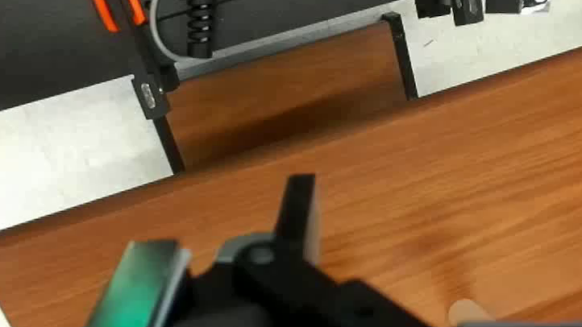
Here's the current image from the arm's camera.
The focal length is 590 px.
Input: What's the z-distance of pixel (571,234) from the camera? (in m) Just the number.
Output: 0.557
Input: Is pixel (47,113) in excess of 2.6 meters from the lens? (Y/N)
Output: N.
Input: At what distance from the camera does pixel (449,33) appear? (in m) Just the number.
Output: 1.231
